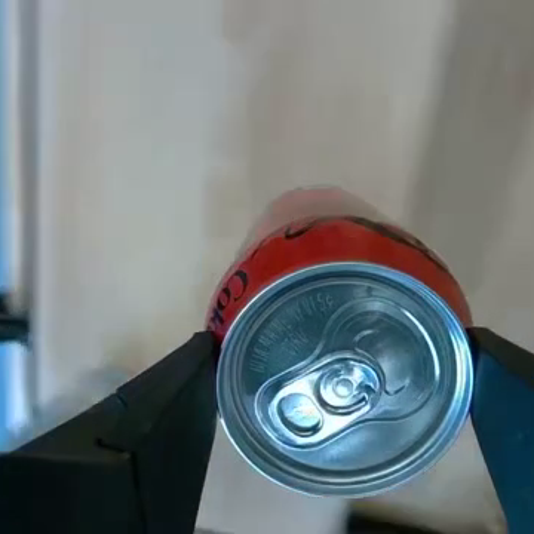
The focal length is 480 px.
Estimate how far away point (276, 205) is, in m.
0.232
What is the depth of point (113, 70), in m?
0.232
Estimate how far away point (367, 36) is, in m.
0.215
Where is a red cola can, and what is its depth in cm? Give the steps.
Pixel: (341, 318)
Edge pixels: (221, 280), (459, 428)
Size in the image = √((459 − 221)² + (428 − 280)²) = 280 px
Physical size ≈ 5.9 cm
Distance = focal length × physical size / size in the image = 480 × 5.9 / 280 = 10.1 cm
